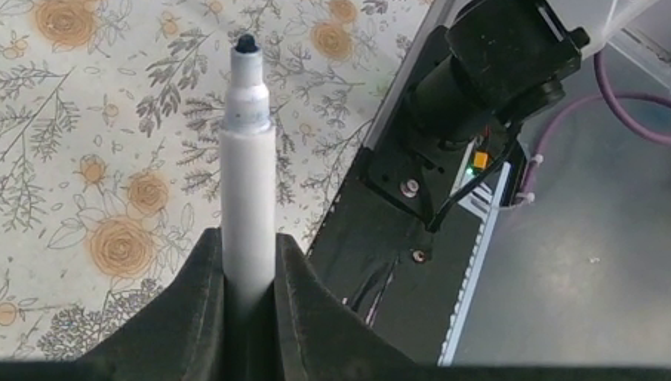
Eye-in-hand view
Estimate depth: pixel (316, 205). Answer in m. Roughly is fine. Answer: Around 0.47 m.
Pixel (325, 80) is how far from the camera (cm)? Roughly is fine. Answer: I'd say 52 cm.
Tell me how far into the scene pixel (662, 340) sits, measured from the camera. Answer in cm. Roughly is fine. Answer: It's 58 cm away.
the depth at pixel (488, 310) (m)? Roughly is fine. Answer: Its depth is about 0.51 m.
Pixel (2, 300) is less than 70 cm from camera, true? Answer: Yep
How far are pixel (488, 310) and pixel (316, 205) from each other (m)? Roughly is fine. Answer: Roughly 0.16 m.
